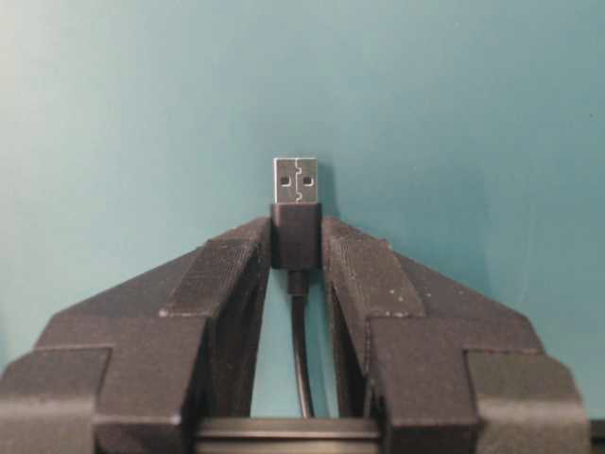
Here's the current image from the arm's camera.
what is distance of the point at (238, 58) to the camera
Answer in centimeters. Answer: 16.6 centimetres
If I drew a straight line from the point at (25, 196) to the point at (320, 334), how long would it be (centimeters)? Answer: 9.3 centimetres
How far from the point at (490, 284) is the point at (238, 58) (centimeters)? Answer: 9.0 centimetres
